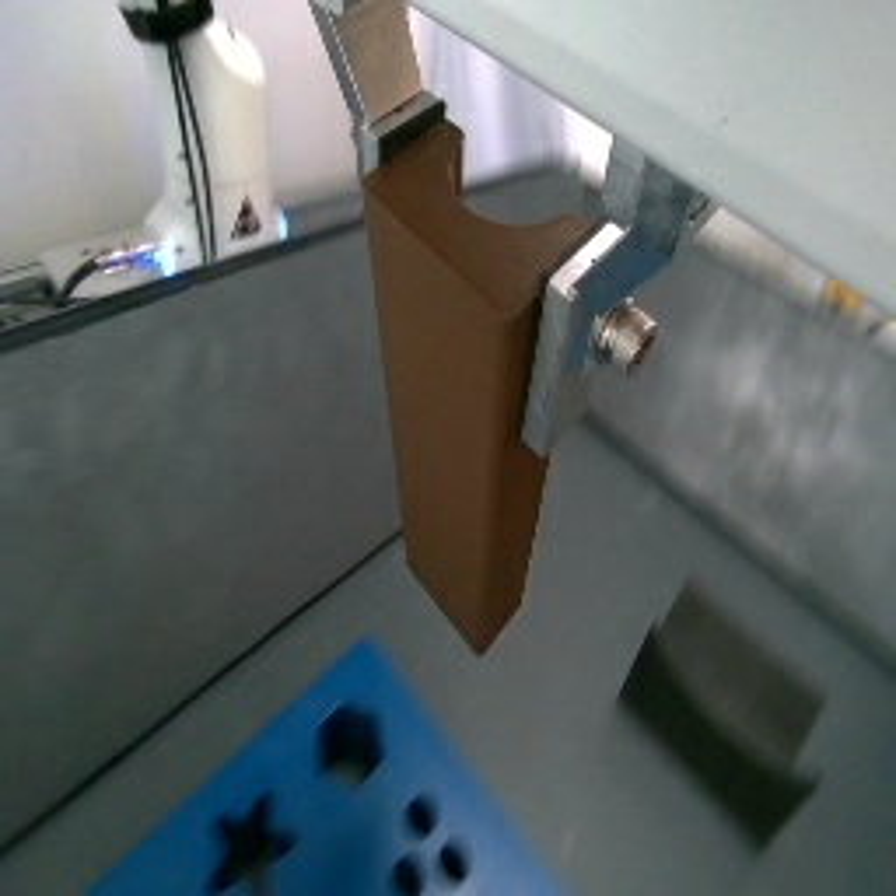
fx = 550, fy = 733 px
How wide do my fingers need to spread to hold the screw at (624, 337)?
11mm.
